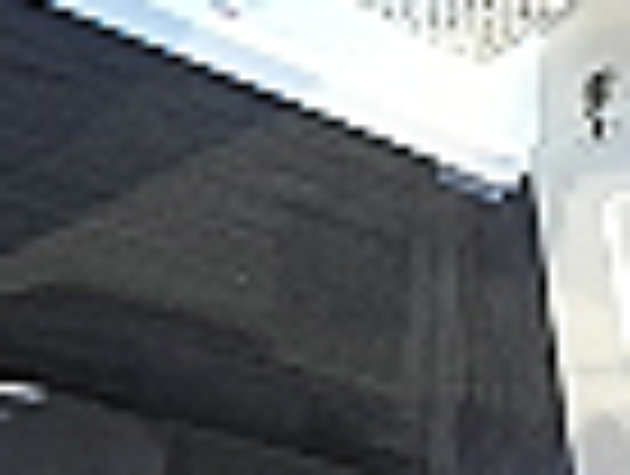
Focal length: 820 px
Query: Find the depth of the surface at (488, 41).
a: 2136 mm
b: 923 mm
c: 1404 mm
d: 606 mm
Result: b
Query: The surface at (397, 214) is how far from the camera?
a: 599 mm
b: 377 mm
c: 950 mm
d: 238 mm
Result: c
Query: For the surface at (552, 251) and the surface at (607, 452), whose distance to the camera is larger?
a: the surface at (607, 452)
b: the surface at (552, 251)
Result: b
